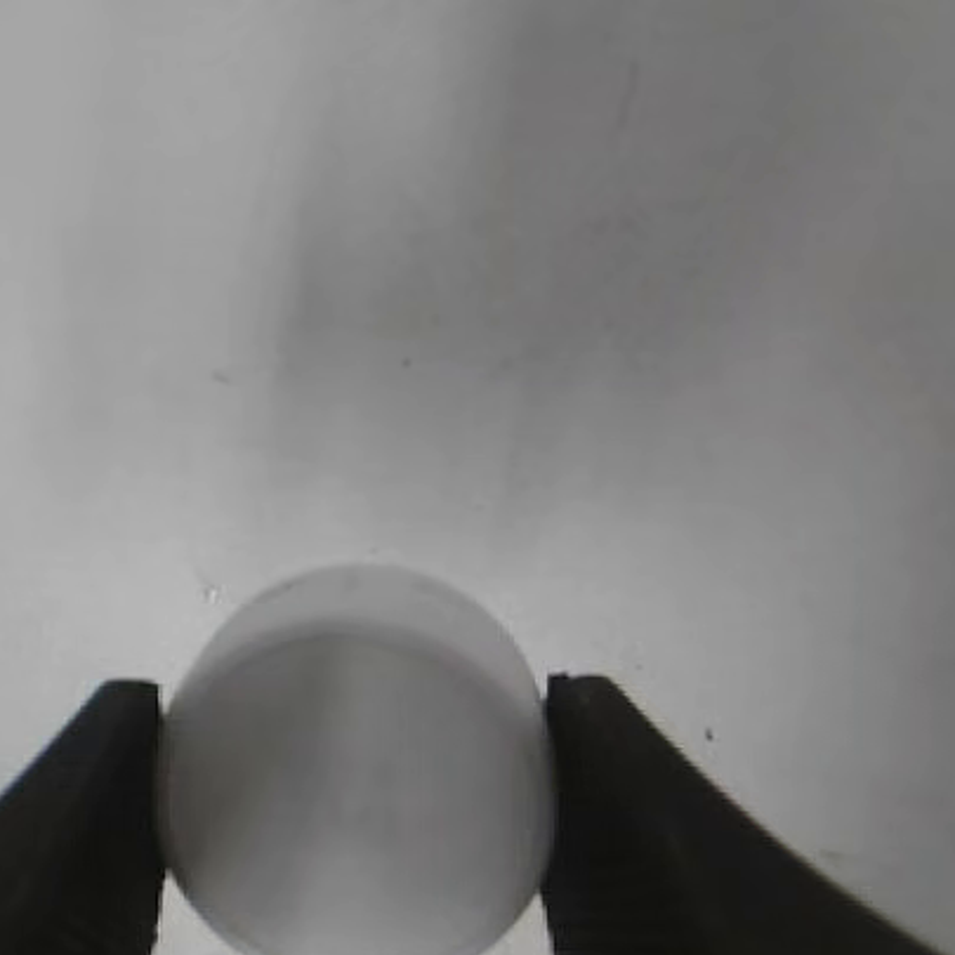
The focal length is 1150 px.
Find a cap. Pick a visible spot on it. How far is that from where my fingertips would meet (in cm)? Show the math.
Where the fingertips would meet: at (356, 766), depth ≈ 12.1 cm
Cap: at (354, 776), depth ≈ 10.0 cm
Forward = object depth − fingertip depth = 10.0 − 12.1 = -2.1 cm
Right of the fingertips ≈ 0.0 cm
Down from the fingertips ≈ -0.4 cm
Straight-line distance = √(forward² + right² + down²) = √((-2.1)² + 0.0² + (-0.4)²) = 2.1 cm
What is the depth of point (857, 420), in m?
0.149
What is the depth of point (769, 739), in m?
0.161
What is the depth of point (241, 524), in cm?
16.1
